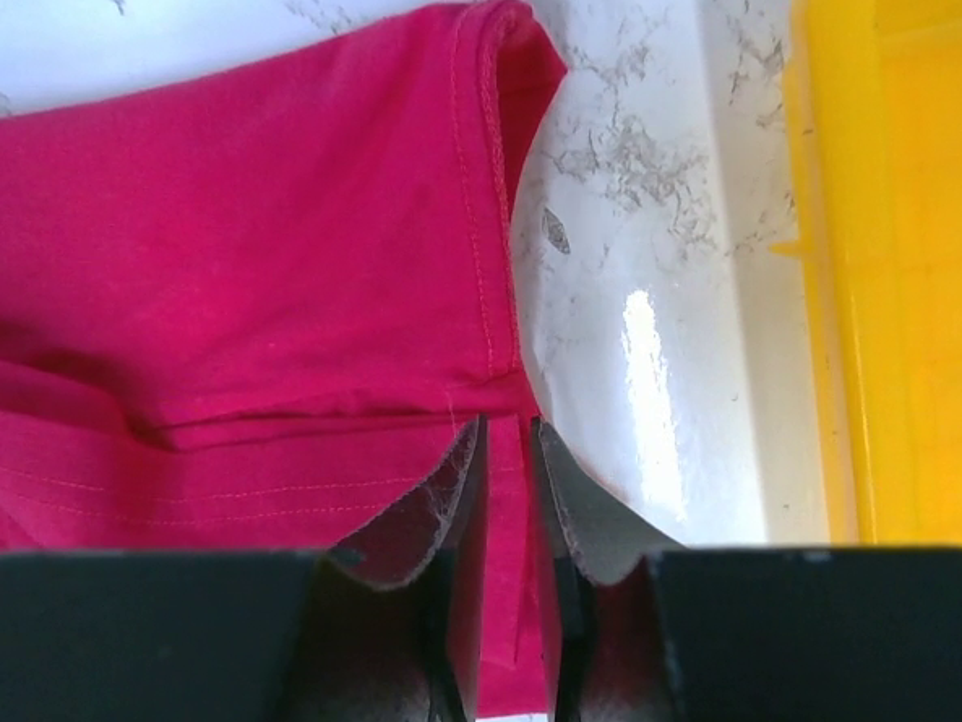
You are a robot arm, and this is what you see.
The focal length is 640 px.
If someone looks at a mirrored copy of this photo, which side, right or left, should they search for the yellow tray at (x=914, y=70)?
=> Left
Which way should the yellow tray at (x=914, y=70) slide to reach the farther side edge of the photo, left or right?
=> Left
